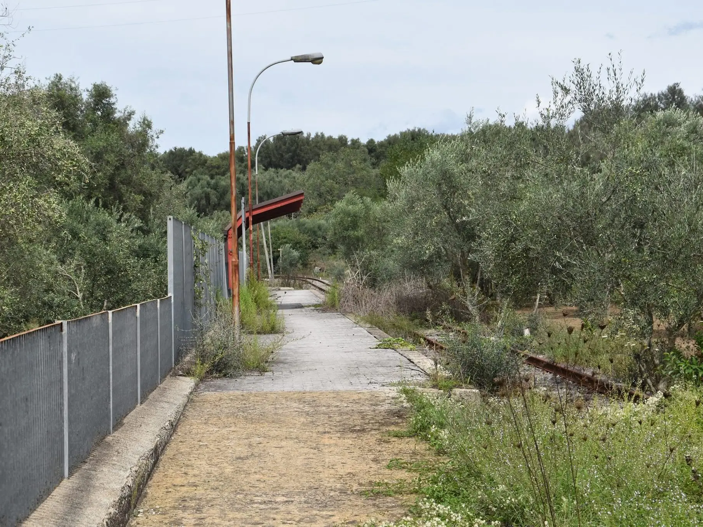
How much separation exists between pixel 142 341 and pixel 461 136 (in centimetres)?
1880

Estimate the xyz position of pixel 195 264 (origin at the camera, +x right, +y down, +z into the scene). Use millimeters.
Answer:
(-2938, 22, 15757)

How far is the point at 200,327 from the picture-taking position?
565 inches

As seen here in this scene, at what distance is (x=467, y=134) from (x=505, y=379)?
21.3 m

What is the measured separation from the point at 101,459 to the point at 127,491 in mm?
812

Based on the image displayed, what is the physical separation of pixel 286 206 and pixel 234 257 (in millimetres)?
15105

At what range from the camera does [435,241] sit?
23.4 m

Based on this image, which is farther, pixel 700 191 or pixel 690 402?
pixel 700 191

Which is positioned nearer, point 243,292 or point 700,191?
point 700,191

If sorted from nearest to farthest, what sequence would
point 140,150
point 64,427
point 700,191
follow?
1. point 64,427
2. point 700,191
3. point 140,150

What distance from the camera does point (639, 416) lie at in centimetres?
680

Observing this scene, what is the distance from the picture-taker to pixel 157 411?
30.9 feet

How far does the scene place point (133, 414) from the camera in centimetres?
899

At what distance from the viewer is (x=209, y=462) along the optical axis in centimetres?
762

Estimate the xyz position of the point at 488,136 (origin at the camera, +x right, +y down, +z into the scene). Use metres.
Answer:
(4.23, -3.92, 25.77)

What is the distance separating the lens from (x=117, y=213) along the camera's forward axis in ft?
84.9

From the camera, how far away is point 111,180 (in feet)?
123

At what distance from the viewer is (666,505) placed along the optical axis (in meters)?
4.64

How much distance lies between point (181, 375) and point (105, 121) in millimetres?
30383

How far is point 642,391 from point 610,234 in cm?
205

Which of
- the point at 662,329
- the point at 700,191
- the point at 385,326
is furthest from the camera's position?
the point at 385,326

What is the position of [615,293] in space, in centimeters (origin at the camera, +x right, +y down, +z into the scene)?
(343, 39, 1081)

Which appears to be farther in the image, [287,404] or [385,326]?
[385,326]
